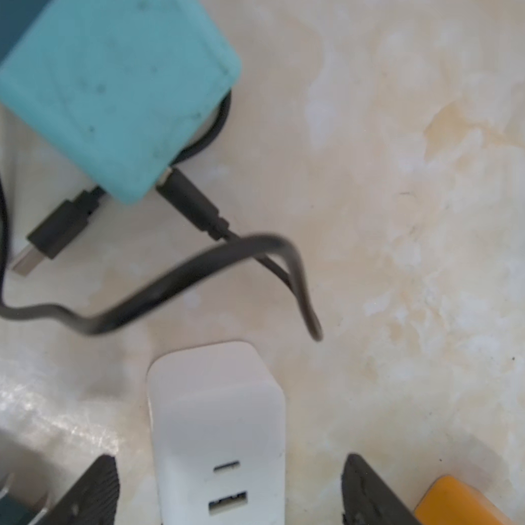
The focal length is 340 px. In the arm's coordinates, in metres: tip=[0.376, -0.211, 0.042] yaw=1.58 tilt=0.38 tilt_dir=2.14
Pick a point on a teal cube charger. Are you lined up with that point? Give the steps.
Teal cube charger: at (112, 66)
Where the gripper would land: (224, 458)
Gap right in the picture ≈ -0.023 m
Gap up in the picture ≈ 0.094 m
Picture right, in the arm's axes = (cos(yaw), sin(yaw)) = (cos(1.58), sin(1.58)) = (-0.009, 1.000)
Picture up, in the arm's axes = (-sin(yaw), cos(yaw)) = (-1.000, -0.009)
Move = gap right · picture right + gap up · picture up = -0.023 · (-0.009, 1.000) + 0.094 · (-1.000, -0.009) = (-0.094, -0.024) m
Target = tip + move = (0.376, -0.211) + (-0.094, -0.024) = (0.282, -0.235) m
Length of the move = √((-0.094)² + (-0.024)²) = 0.097 m
Lined up (within 0.02 m)? 0.097 ≥ 0.02, so no
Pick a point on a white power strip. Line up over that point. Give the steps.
White power strip: at (217, 405)
Where the gripper would land: (224, 458)
Gap right in the picture ≈ -0.002 m
Gap up in the picture ≈ 0.017 m
Picture right, in the arm's axes = (cos(yaw), sin(yaw)) = (cos(1.58), sin(1.58)) = (-0.009, 1.000)
Picture up, in the arm's axes = (-sin(yaw), cos(yaw)) = (-1.000, -0.009)
Move = gap right · picture right + gap up · picture up = -0.002 · (-0.009, 1.000) + 0.017 · (-1.000, -0.009) = (-0.017, -0.002) m
Target = tip + move = (0.376, -0.211) + (-0.017, -0.002) = (0.359, -0.213) m
Length of the move = √((-0.017)² + (-0.002)²) = 0.017 m
Lined up already (within 0.02 m)? 0.017 < 0.02, so yes
